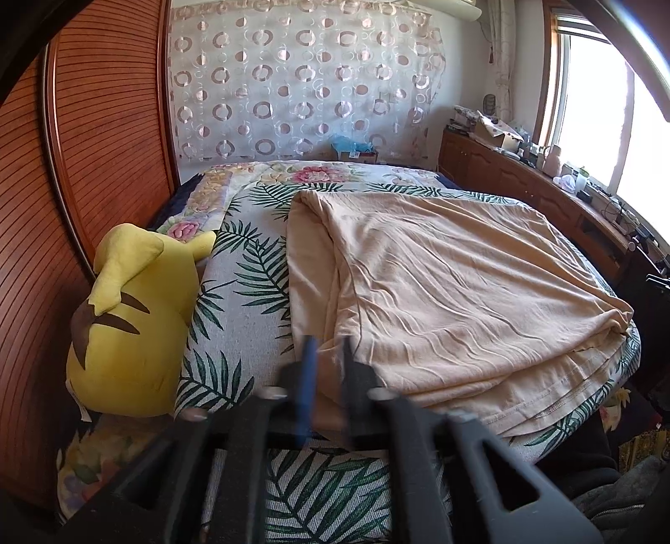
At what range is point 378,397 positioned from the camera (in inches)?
3.02

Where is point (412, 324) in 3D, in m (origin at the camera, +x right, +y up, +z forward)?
(0.058, -0.029, 0.170)

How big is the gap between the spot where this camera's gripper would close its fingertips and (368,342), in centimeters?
3.3

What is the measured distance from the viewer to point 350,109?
5.489 ft

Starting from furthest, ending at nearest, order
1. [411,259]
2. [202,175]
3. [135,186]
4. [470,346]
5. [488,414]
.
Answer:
1. [202,175]
2. [135,186]
3. [411,259]
4. [470,346]
5. [488,414]

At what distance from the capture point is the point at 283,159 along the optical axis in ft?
6.121

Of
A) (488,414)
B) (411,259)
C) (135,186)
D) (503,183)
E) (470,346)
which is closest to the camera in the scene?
(488,414)

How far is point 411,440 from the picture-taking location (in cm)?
5.6

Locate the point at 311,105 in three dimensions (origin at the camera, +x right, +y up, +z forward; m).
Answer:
(-0.126, 1.319, 1.614)

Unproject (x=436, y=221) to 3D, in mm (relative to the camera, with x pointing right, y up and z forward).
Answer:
(141, 79, 311)

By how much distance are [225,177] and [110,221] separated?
599mm

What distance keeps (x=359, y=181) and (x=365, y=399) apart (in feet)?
3.884

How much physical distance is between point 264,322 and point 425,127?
2.235 metres

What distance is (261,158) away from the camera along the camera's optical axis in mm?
1828

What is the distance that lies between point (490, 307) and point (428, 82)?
7.189 feet

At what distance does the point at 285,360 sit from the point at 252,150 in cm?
200.5

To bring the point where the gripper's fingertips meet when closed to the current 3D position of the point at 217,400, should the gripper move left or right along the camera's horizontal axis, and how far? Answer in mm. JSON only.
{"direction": "left", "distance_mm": 73}

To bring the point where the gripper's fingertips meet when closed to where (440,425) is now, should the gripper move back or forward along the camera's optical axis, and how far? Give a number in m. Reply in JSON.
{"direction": "back", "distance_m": 0.067}

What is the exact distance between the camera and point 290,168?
3.935 feet

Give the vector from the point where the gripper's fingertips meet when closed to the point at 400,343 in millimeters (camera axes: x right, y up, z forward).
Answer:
(45, -4, 25)

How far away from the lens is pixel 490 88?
1.432 meters

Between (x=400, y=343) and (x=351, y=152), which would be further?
(x=351, y=152)

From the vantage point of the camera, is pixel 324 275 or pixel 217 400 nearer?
pixel 217 400

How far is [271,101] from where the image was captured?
154.0 centimetres

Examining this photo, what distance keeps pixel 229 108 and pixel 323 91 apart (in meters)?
0.718

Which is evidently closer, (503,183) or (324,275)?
(324,275)

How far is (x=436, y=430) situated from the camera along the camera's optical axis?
6.3 cm
